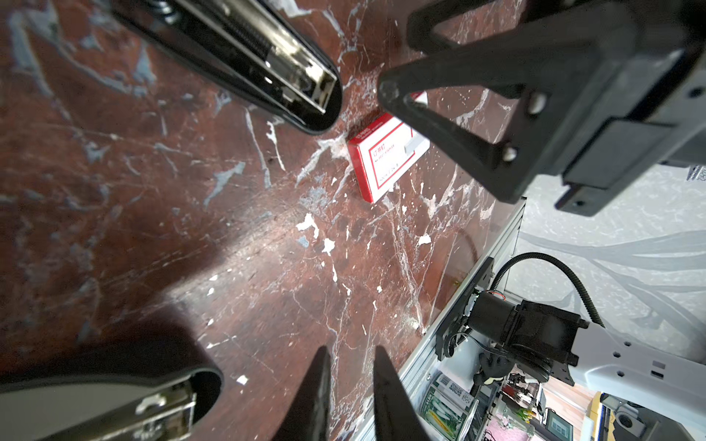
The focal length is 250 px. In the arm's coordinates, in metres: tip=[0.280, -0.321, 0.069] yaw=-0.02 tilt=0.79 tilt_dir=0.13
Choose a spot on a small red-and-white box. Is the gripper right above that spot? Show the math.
Small red-and-white box: pixel (386, 149)
Going straight down, the gripper lands at: (270, 292)
Error right in the picture ≈ 0.078 m
Error up in the picture ≈ 0.066 m
Picture right, in the arm's axes = (cos(yaw), sin(yaw)) = (cos(-0.02), sin(-0.02)) = (1.000, -0.020)
Picture up, in the arm's axes = (-sin(yaw), cos(yaw)) = (0.020, 1.000)
Move = error right × picture right + error up × picture up = 0.078 × (1.000, -0.020) + 0.066 × (0.020, 1.000) = (0.079, 0.064) m
New position = tip + move = (0.280, -0.321) + (0.079, 0.064) = (0.359, -0.257) m
Length of the move = √(0.079² + 0.064²) = 0.102 m
Lined up (within 0.02 m)? 0.102 ≥ 0.02, so no
